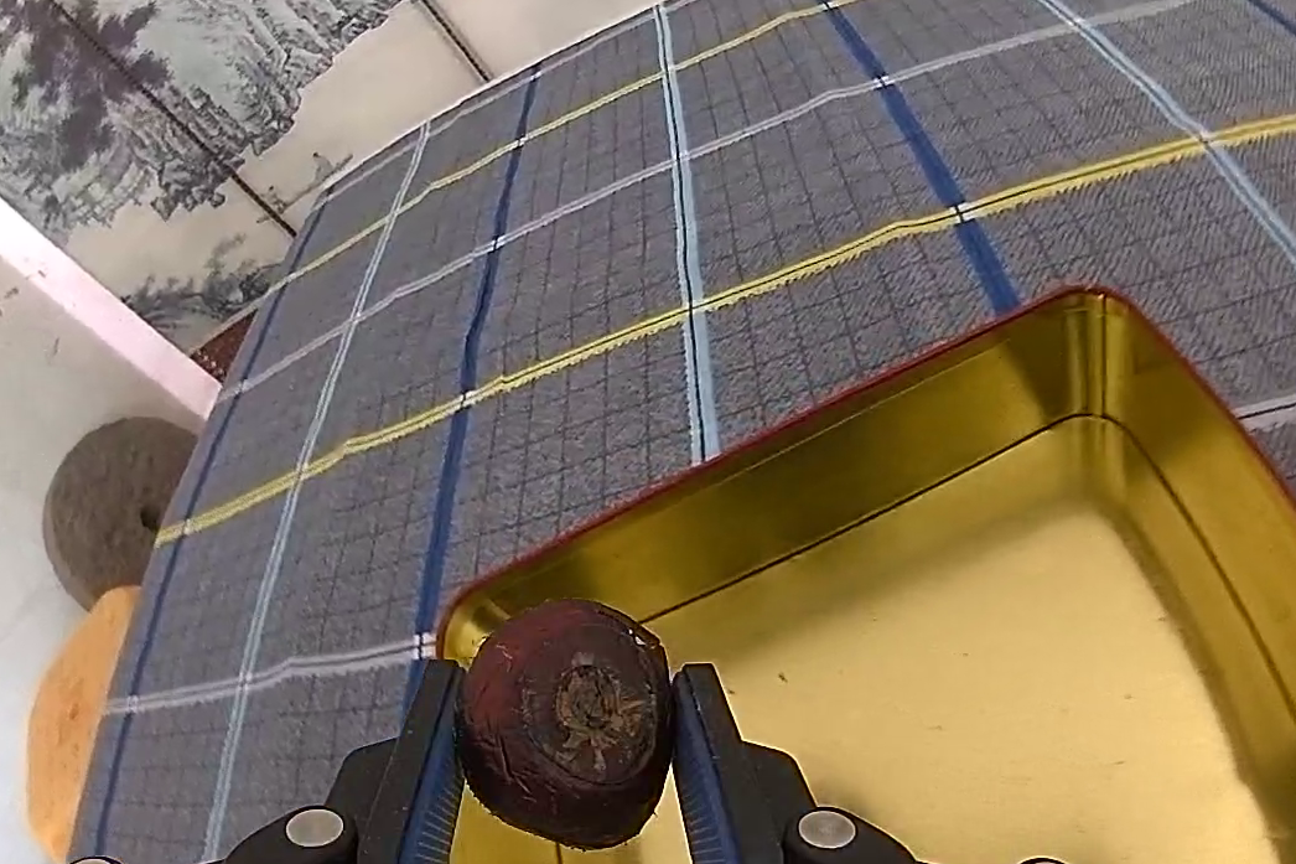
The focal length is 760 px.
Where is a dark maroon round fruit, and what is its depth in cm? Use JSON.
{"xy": [565, 722], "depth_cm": 9.9}
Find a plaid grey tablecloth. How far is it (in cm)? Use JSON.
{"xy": [810, 143], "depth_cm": 28.7}
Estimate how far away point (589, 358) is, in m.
0.287
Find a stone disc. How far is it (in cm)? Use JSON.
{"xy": [110, 508], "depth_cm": 137.8}
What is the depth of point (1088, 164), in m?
0.202
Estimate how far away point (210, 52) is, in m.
1.006
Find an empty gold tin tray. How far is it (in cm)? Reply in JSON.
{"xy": [996, 663], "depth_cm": 15.0}
